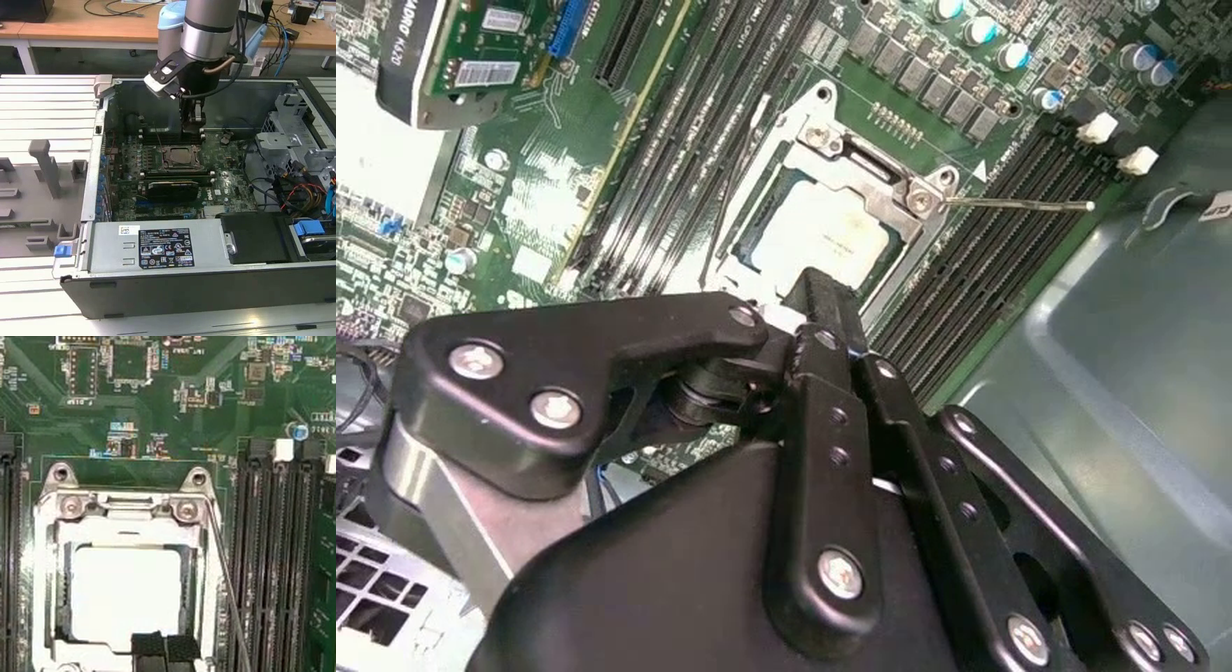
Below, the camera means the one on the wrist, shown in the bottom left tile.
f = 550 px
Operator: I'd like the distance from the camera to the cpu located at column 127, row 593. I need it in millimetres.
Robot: 229 millimetres.
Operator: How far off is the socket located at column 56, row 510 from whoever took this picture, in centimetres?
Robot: 22.2 centimetres.
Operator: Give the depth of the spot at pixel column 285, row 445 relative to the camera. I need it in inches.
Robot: 8.4 inches.
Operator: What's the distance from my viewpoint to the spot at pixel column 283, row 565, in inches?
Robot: 9.4 inches.
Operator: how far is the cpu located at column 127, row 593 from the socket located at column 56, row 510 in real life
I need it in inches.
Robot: 1.7 inches.
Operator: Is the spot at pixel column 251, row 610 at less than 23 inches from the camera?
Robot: Yep.
